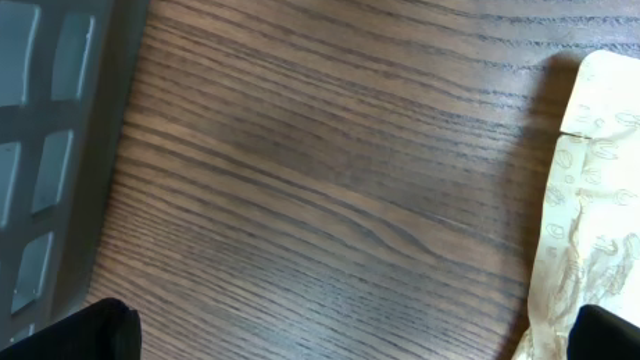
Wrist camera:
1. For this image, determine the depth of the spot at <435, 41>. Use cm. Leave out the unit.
15.9
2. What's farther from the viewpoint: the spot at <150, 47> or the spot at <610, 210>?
spot at <150, 47>
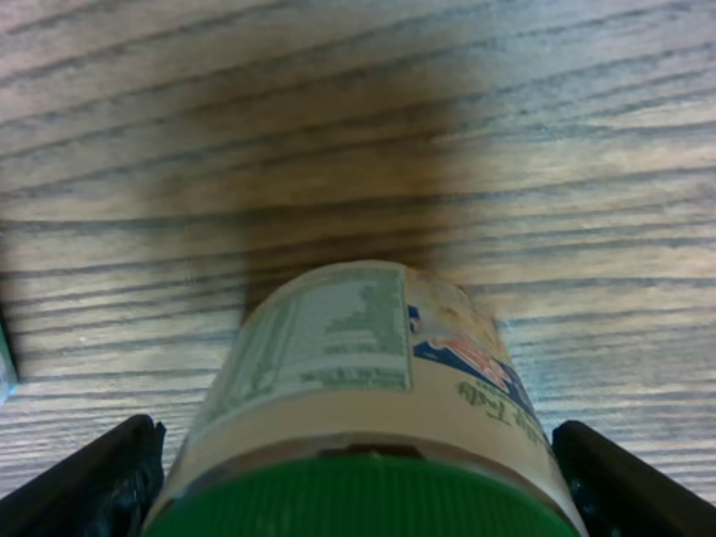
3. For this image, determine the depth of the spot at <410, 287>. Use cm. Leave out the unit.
9.9
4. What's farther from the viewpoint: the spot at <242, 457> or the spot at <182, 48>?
spot at <182, 48>
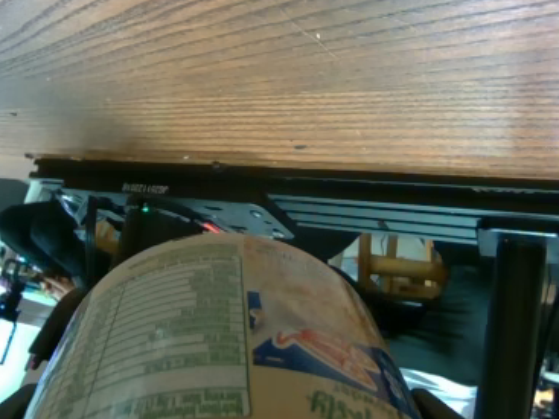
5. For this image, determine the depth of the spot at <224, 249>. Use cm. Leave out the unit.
9.2
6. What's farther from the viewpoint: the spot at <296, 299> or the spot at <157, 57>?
spot at <157, 57>
